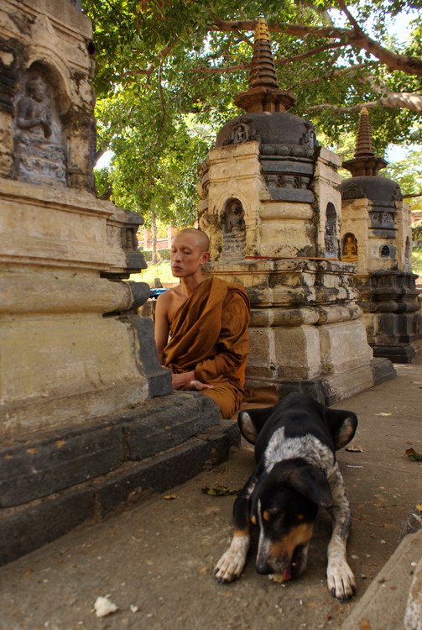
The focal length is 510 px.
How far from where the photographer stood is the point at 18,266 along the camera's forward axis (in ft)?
7.97

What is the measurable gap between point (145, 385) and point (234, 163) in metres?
3.07

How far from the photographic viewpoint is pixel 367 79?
1083 cm

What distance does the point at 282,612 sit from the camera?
65.6 inches

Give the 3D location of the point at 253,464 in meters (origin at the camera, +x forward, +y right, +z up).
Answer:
(2.98, 0.25, -0.88)

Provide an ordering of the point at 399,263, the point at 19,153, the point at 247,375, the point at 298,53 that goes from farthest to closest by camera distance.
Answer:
1. the point at 298,53
2. the point at 399,263
3. the point at 247,375
4. the point at 19,153

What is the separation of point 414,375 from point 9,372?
5.50m

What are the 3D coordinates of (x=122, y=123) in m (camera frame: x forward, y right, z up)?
(11.38, -2.00, 4.30)

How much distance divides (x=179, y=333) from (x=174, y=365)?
26cm

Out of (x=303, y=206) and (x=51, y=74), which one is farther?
(x=303, y=206)

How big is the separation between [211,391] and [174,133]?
9979 millimetres

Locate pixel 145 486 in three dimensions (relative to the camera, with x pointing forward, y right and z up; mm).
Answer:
(2445, -316, -827)

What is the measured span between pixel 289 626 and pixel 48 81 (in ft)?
8.88

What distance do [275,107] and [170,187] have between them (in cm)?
1030

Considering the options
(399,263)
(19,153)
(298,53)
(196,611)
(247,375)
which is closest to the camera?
(196,611)

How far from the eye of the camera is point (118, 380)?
2.75 meters

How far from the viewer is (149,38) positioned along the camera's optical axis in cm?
588

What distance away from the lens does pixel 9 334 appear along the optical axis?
2.29 meters

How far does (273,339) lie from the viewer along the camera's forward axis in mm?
4848

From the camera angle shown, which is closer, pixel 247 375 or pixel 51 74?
pixel 51 74

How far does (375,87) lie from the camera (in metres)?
10.8

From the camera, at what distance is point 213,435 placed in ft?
9.87

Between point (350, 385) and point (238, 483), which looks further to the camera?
point (350, 385)
